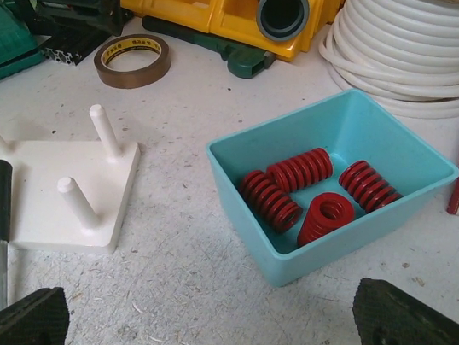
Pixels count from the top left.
### Is the hammer located on the left relative to the gripper in this image? Answer yes or no.
yes

### My fingers vs the teal bin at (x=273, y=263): how far apart, left to right? (in cm) Tell me briefly.
4.2cm right, more or less.

### How far should you strafe to line up with the red springs? (in cm) Tell me briefly.
Just about 8.2cm right.

### quick check: the white peg board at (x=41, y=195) left or right of the tool tip
Tell me briefly.
Going by the photo, left.

### How much does the wrist need to advance for the fingertips to be even with the red springs? (in cm) Tell me briefly.
19.2cm or so.

### How far ahead of the fingertips, in the direction they point, is the white peg board? (in cm) Tell me briefly.
Still 20.0cm.

